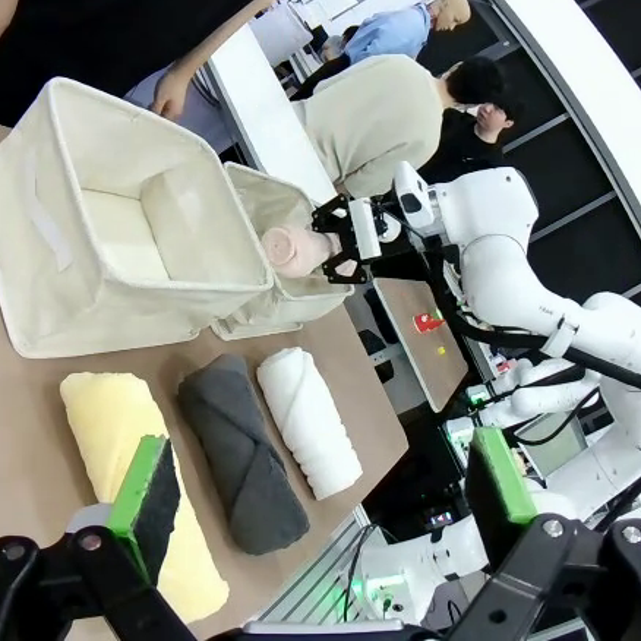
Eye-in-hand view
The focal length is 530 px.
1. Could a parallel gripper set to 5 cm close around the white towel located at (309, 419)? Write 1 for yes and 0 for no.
0
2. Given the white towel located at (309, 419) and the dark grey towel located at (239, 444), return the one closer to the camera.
dark grey towel
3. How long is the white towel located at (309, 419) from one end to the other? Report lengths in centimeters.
21.0
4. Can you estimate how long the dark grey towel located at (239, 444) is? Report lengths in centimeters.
20.6
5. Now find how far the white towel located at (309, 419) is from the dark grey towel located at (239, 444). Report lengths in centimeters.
18.0
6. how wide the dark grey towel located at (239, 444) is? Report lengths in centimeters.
7.2
